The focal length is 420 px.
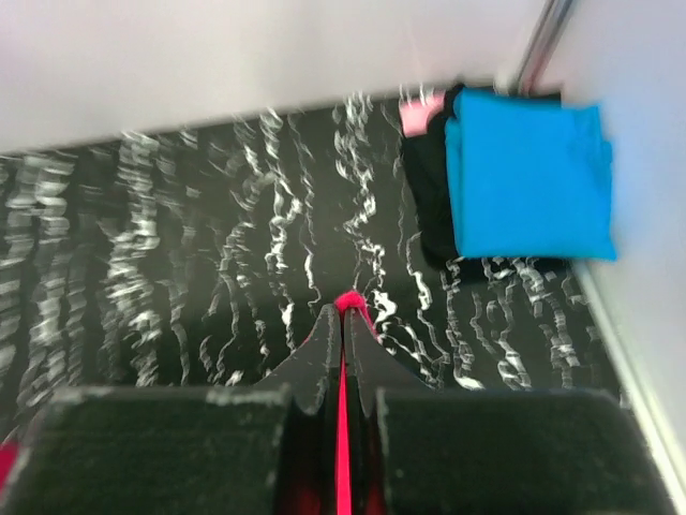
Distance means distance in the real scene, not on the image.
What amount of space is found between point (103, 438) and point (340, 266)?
532 mm

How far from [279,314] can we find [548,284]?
1.153ft

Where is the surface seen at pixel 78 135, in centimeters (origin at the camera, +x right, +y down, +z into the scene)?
(-42.5, -20.0, 65.7)

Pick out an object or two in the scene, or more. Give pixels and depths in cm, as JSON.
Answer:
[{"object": "black garment", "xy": [429, 193], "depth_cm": 57.7}, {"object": "folded turquoise t-shirt", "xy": [531, 177], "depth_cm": 52.5}]

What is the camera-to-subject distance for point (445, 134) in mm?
562

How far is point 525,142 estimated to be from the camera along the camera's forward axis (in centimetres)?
53.5

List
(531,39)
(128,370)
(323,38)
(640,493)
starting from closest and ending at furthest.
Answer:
(640,493)
(128,370)
(323,38)
(531,39)

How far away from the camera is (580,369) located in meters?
0.500

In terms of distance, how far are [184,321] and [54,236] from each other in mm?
248

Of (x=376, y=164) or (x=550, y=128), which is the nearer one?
(x=550, y=128)

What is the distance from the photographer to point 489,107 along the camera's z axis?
0.532 metres

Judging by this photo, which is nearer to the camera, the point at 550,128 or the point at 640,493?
the point at 640,493

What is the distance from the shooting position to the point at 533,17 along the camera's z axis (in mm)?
597

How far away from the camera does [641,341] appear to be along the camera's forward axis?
1.691 ft

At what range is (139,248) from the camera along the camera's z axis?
0.587 metres

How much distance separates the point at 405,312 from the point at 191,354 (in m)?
0.275

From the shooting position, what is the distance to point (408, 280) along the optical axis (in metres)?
0.553

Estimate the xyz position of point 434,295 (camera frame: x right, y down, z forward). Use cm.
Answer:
(11.3, 4.3, 54.4)
